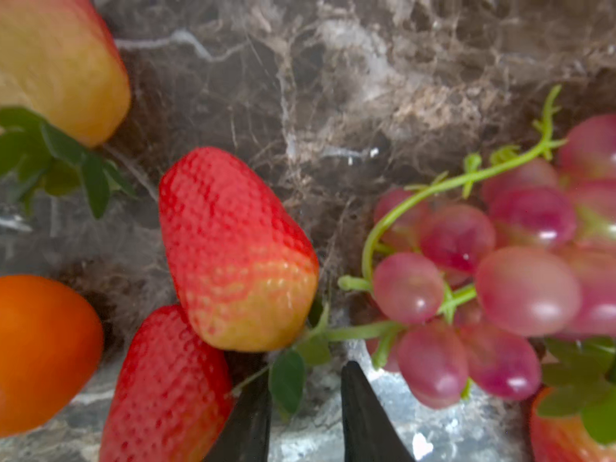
- the green leaf at (92, 169) axial distance ahead of gripper: 0.9 cm
- fingertip-to-strawberry at (244, 266) distance: 5.4 cm
- the green leaf at (92, 169) L/R of the fingertips: left
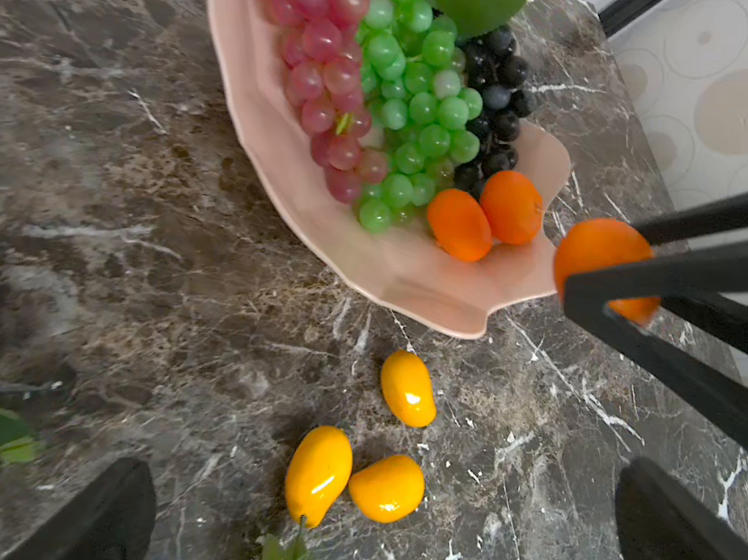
- the larger yellow fruit at (320, 466) axial distance ahead of gripper: 8.0 cm
- fingertip-to-orange fruit at (457, 220) distance: 19.5 cm
- the tangerine at (514, 208) L/R of the fingertips: right
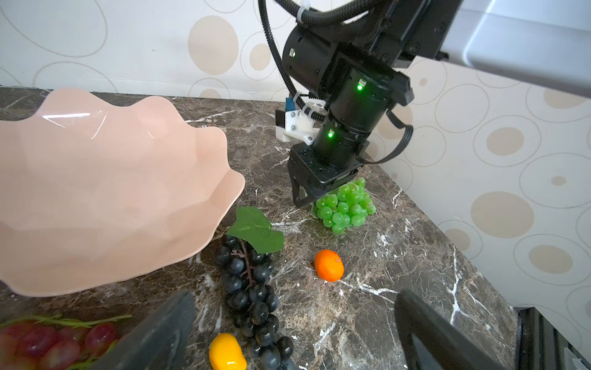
- the green leaf at (251, 228) axial distance ahead of gripper: 15.2 cm
- fingertip-to-glossy pale pink faceted bowl at (122, 187) distance: 27.8 cm
- the green leaf at (251, 228) L/R of the fingertips: left
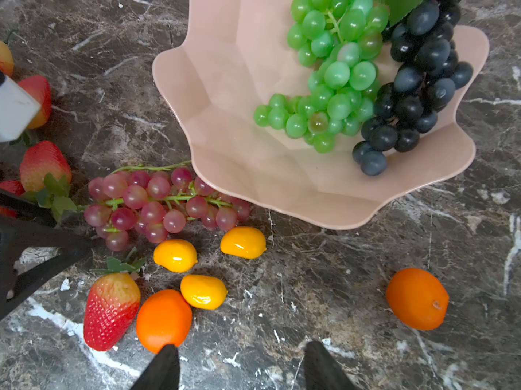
- the tangerine at (416, 293) axial distance ahead of gripper: 7.8 cm
- fingertip-to-strawberry at (115, 293) distance: 13.9 cm
- the tangerine at (416, 293) L/R of the fingertips: right
